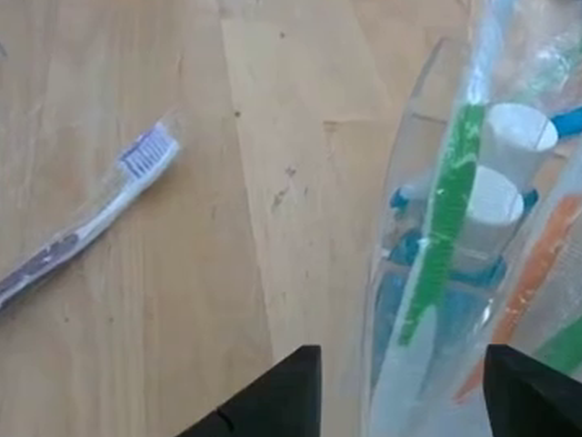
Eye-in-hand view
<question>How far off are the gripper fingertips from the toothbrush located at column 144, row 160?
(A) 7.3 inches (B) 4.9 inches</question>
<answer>A</answer>
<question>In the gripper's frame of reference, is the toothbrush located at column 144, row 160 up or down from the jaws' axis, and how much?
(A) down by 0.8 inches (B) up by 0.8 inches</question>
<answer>B</answer>
